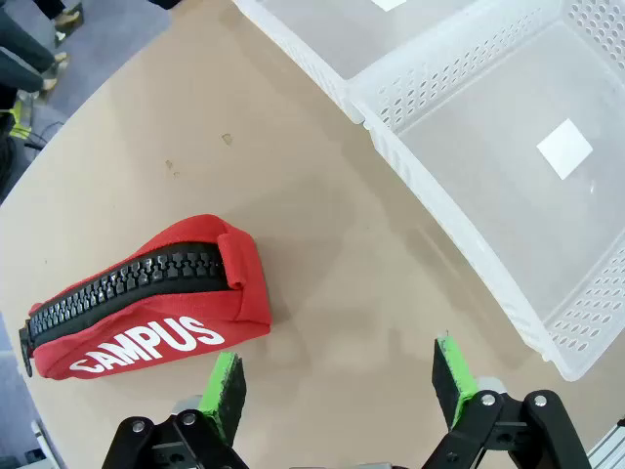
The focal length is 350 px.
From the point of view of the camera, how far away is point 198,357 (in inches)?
10.34

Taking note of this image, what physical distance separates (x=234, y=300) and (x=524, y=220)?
0.210m

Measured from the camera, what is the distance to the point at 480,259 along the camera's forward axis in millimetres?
183

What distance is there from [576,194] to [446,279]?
0.131 meters

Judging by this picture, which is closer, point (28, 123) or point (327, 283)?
point (327, 283)

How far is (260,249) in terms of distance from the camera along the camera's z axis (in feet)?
0.877

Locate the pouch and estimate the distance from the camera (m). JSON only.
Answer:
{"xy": [147, 304], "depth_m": 0.174}

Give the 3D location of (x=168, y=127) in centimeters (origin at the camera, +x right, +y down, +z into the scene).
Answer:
(-13.6, -10.5, 30.5)

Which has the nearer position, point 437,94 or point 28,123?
point 437,94

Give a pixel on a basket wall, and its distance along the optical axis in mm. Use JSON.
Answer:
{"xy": [430, 187], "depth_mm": 181}

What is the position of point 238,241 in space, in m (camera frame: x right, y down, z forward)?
(-0.045, 0.002, 0.213)

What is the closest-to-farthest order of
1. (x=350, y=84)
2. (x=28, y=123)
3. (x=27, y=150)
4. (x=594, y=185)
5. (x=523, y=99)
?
(x=350, y=84) < (x=594, y=185) < (x=523, y=99) < (x=27, y=150) < (x=28, y=123)

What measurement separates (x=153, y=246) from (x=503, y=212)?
0.237m

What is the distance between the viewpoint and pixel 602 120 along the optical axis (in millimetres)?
225

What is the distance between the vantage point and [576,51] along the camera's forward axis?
0.780 feet

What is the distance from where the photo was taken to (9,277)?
326 millimetres

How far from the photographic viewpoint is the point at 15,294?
0.319m

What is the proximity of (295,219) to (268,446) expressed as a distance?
179mm

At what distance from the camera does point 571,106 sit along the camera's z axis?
9.14 inches
